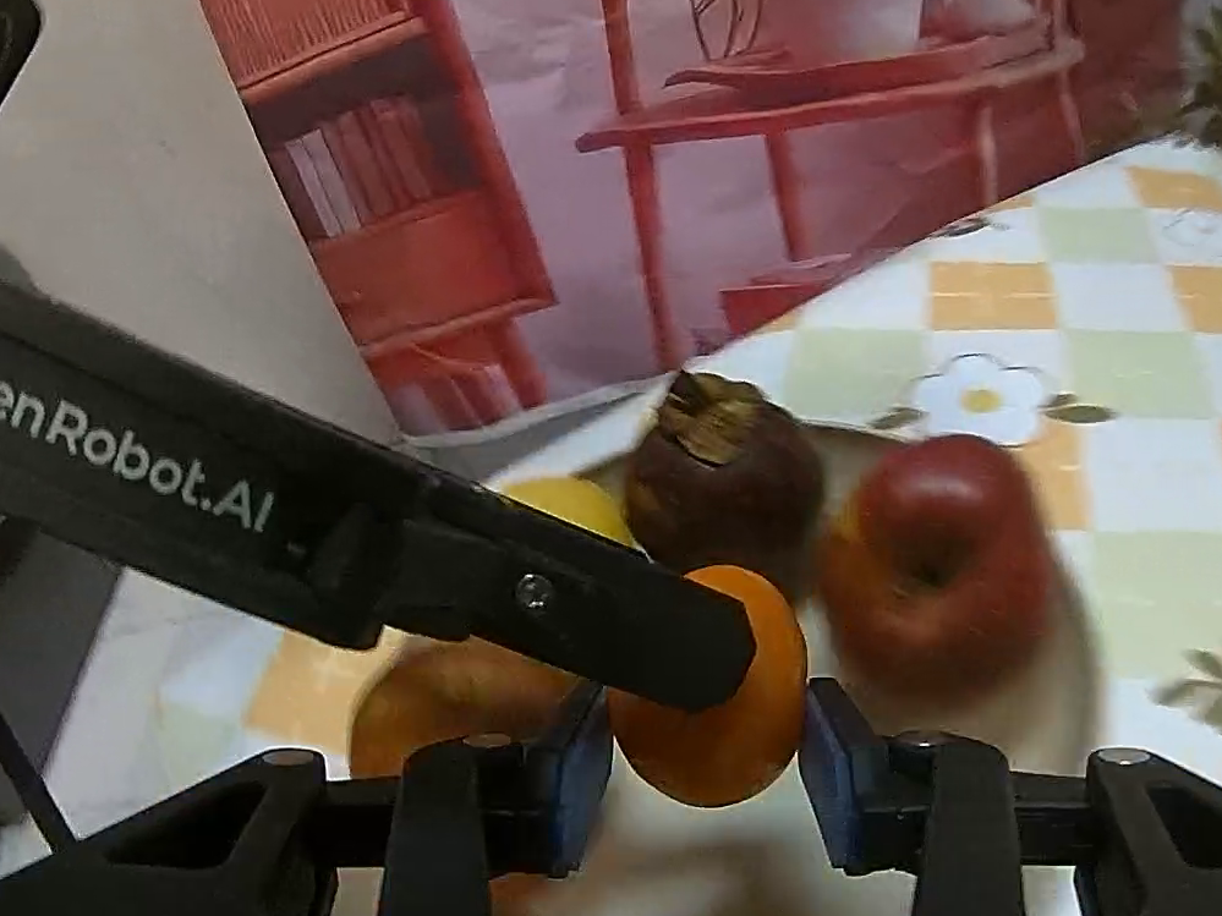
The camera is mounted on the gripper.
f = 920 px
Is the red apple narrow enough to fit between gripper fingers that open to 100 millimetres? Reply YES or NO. YES.
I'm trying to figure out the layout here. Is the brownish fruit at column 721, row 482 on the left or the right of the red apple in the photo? Left.
